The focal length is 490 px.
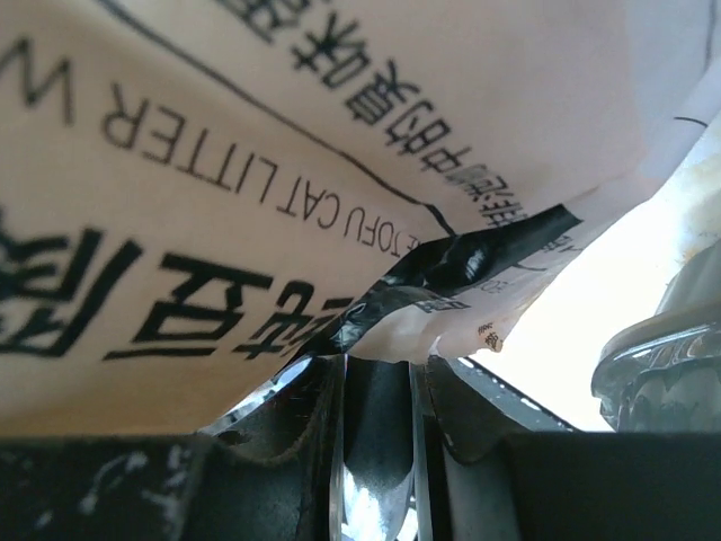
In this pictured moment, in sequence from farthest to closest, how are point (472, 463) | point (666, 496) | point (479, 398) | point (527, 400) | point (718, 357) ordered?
point (527, 400) > point (718, 357) > point (479, 398) > point (472, 463) > point (666, 496)

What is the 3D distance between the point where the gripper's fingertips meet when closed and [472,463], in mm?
93

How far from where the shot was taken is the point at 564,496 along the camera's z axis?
3.5 centimetres

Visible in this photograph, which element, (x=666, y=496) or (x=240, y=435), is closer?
(x=666, y=496)

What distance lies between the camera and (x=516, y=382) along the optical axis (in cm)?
36.8

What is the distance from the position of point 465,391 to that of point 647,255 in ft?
0.491

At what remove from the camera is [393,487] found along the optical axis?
0.372 feet

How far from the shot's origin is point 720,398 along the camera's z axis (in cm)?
12.1

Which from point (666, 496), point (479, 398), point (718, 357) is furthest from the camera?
point (718, 357)

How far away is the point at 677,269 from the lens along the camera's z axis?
0.642 feet

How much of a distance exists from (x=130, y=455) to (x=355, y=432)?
0.281 ft

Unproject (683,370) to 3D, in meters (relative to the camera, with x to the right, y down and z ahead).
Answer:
(0.096, 0.030, 0.136)

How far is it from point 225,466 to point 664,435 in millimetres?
35

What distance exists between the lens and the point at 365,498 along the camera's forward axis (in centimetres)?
11.4

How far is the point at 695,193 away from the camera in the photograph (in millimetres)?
164

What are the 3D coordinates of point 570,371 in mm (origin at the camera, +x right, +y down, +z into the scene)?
(140, 67, 312)

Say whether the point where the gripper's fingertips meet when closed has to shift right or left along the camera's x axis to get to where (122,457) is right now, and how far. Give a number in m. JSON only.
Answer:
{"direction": "left", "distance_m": 0.025}

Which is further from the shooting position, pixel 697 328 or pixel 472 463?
pixel 697 328

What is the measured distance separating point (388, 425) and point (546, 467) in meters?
0.080

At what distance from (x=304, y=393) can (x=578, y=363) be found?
0.831 ft

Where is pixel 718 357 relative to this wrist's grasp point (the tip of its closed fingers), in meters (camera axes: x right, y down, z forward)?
(0.090, 0.003, -0.023)

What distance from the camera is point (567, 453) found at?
3.5 centimetres

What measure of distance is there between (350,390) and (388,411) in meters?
0.010

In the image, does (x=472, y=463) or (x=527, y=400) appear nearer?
(x=472, y=463)

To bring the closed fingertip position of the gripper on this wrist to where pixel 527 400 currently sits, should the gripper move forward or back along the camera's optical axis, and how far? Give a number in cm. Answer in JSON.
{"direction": "forward", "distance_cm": 23.3}

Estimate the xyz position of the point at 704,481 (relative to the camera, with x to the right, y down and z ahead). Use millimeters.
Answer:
(23, 14, 30)

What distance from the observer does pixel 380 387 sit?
117 millimetres
